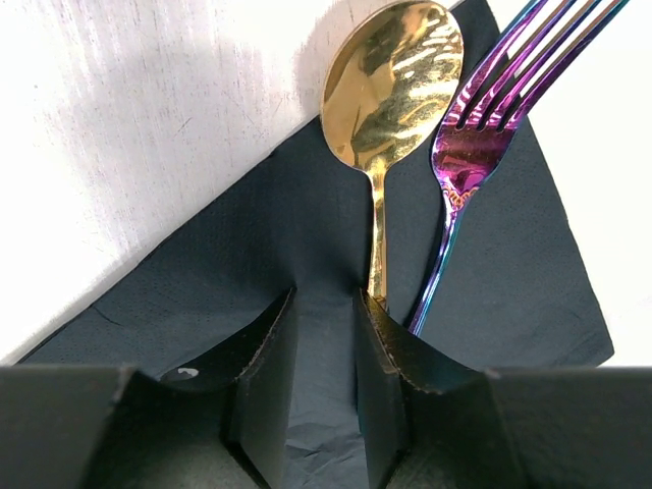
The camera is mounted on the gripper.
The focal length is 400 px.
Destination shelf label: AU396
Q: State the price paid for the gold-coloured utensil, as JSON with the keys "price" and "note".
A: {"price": null, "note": "The photo can't show what was paid for it."}
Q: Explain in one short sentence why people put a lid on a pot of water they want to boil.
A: A lid traps heat so the water boils sooner.
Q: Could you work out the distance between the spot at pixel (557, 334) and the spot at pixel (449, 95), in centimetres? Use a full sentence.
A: Between the spot at pixel (557, 334) and the spot at pixel (449, 95), the distance is 14.1 centimetres.
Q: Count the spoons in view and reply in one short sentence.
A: There is one spoon.
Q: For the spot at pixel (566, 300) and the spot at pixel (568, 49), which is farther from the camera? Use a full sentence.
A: When the spot at pixel (566, 300) and the spot at pixel (568, 49) are compared by camera distance, the farther is the spot at pixel (566, 300).
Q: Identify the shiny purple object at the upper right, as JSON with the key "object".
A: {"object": "fork"}
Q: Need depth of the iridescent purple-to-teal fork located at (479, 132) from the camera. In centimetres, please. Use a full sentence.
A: The distance between the lens and the iridescent purple-to-teal fork located at (479, 132) is 12.3 centimetres.
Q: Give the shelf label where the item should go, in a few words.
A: Shelf label AU396
